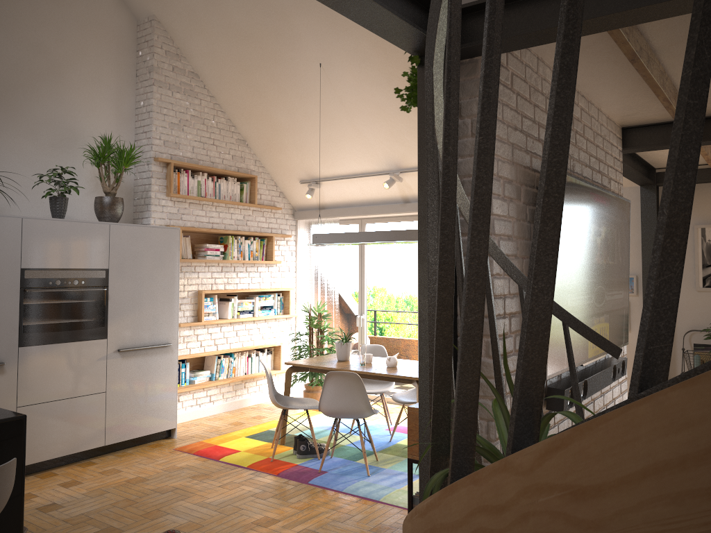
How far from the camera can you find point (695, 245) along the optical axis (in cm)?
538

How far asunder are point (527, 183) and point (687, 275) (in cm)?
376

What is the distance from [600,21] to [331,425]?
512 centimetres

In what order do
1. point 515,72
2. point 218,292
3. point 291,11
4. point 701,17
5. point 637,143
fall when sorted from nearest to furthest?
1. point 701,17
2. point 515,72
3. point 637,143
4. point 291,11
5. point 218,292

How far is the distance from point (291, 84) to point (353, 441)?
3.60 meters

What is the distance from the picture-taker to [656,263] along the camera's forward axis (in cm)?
71

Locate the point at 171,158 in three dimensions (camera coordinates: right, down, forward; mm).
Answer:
(-1940, -861, 6473)

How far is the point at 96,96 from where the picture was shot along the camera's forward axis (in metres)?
6.10

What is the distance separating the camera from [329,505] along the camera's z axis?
13.6 feet

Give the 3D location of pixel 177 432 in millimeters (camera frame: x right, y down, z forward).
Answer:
(-1753, 1888, 6057)

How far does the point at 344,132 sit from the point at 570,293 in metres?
4.35

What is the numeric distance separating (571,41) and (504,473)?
0.60 metres

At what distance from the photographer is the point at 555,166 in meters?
0.87

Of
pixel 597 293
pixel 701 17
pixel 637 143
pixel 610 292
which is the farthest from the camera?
pixel 637 143

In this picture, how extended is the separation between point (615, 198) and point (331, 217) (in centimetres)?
474

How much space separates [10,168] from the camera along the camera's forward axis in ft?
17.7

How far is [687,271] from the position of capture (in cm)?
543

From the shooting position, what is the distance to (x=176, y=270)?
5.87 meters

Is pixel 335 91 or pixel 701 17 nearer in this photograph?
pixel 701 17

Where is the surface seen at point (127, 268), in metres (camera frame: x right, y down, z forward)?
(-2.02, 0.25, 5.44)

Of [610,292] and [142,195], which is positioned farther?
[142,195]

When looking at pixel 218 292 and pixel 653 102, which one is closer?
pixel 653 102

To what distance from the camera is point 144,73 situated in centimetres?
640
